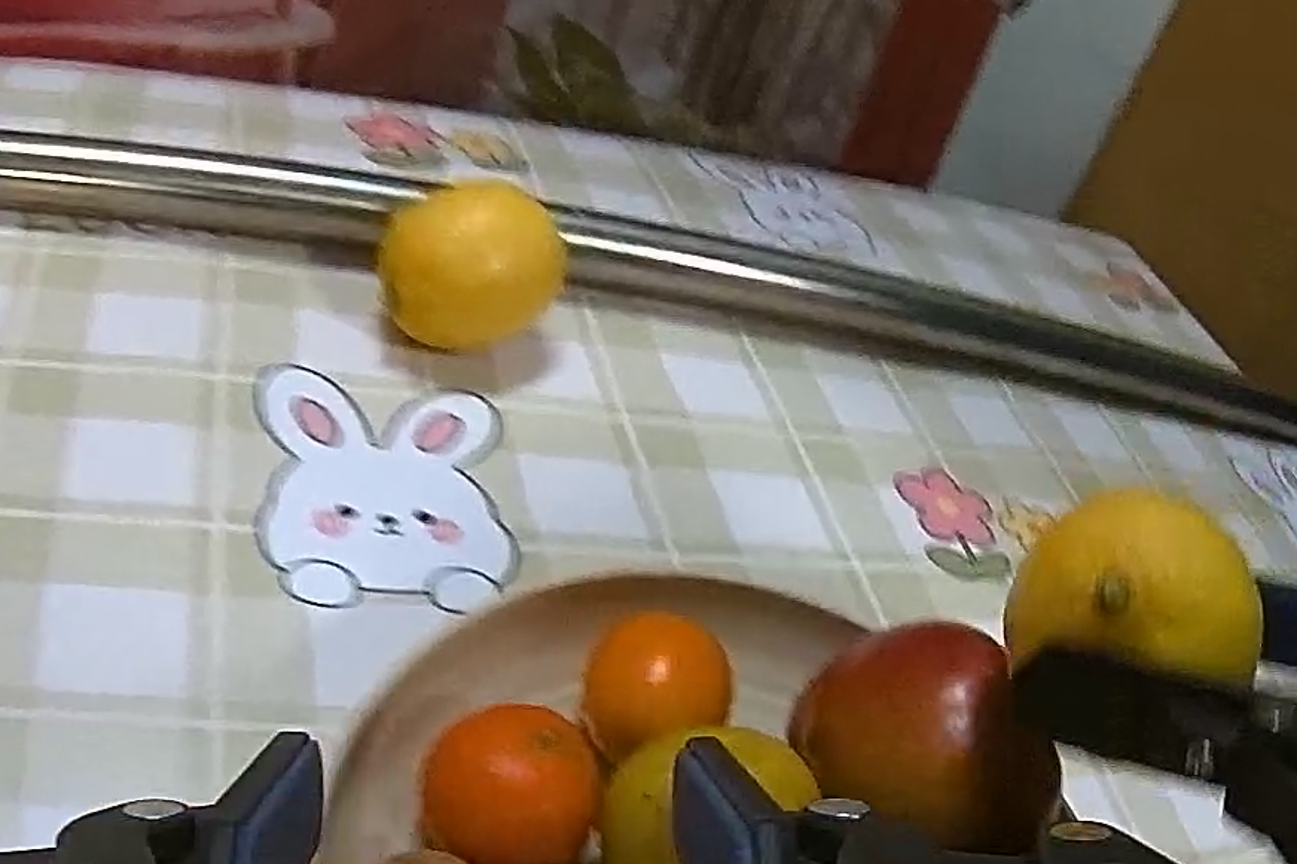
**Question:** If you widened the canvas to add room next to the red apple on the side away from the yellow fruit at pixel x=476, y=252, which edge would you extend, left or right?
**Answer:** Right

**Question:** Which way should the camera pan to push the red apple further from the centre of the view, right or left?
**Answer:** Left

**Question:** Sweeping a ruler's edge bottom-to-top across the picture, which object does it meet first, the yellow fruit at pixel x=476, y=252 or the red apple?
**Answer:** The red apple

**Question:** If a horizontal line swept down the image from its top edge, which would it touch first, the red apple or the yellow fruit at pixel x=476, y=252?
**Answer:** The yellow fruit

